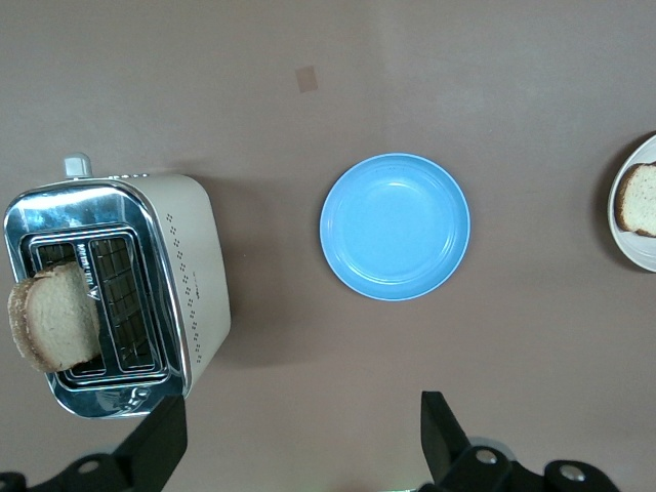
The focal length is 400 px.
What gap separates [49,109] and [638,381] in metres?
0.923

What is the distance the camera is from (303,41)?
501 mm

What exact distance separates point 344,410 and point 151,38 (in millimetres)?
587

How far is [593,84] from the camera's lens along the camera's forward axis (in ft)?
1.656

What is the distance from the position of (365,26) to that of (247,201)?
0.889 ft

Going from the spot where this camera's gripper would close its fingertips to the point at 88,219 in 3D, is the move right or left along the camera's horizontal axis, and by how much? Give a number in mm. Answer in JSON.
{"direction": "left", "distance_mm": 217}

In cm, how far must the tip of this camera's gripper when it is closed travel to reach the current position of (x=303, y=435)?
51.4

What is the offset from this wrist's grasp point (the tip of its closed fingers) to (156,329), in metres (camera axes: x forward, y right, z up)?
(0.232, -0.165, -0.017)

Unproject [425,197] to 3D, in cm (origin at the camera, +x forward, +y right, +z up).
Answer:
(53.1, 12.6, 7.1)

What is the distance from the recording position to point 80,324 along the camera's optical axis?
1.290 feet

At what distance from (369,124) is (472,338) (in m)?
0.340

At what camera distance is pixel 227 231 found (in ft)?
1.821

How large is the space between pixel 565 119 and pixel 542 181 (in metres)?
0.083

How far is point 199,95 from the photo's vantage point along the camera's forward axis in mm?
518

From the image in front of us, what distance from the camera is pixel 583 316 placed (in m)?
0.571

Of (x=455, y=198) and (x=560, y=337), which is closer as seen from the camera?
(x=455, y=198)

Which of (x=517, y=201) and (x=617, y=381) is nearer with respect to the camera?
(x=517, y=201)

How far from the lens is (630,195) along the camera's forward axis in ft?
1.689

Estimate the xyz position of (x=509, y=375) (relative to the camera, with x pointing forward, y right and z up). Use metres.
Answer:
(0.593, 0.268, -0.188)

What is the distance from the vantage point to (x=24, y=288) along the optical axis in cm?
35.4

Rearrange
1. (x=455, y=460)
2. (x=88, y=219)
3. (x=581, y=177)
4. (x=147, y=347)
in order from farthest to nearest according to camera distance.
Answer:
(x=581, y=177)
(x=147, y=347)
(x=88, y=219)
(x=455, y=460)

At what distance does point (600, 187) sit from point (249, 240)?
1.586 ft

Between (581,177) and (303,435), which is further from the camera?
(303,435)

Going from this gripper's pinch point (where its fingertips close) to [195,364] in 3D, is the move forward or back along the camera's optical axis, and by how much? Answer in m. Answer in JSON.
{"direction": "forward", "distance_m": 0.264}

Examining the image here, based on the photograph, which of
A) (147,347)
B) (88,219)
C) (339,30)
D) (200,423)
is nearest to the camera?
(88,219)

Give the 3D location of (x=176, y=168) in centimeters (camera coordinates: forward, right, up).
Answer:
(53.8, -21.0, 11.1)

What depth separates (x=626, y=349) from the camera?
58.0cm
